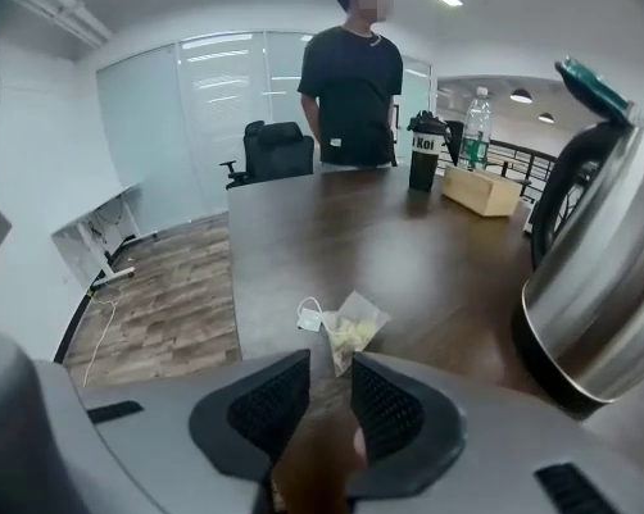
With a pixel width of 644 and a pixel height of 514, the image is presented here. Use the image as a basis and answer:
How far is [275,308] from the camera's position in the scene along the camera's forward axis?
7.48 inches

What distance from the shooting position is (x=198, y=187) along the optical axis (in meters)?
2.431

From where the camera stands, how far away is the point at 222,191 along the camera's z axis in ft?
8.577

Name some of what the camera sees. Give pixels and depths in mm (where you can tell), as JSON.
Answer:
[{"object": "tea bag", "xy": [352, 323], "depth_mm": 153}, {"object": "person", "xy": [357, 76]}, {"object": "kettle", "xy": [624, 283]}]

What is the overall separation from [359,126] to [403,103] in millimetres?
3395

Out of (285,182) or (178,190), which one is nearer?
(285,182)

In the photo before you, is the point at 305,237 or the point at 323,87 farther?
the point at 323,87

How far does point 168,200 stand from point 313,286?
3146mm

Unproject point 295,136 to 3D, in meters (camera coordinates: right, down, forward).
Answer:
(-0.227, -1.004, 1.467)

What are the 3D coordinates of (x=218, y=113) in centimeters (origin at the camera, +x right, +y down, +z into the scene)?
(-136.1, -186.5, 204.3)

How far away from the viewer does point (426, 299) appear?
186 millimetres

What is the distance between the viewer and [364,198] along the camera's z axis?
45.3 centimetres

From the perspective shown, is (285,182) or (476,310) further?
(285,182)

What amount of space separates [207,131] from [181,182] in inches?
30.53

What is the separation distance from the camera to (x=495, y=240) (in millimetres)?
271

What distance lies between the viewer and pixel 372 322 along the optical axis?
15.0cm

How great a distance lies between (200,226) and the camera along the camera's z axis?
2.472 m

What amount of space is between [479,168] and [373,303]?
603 mm
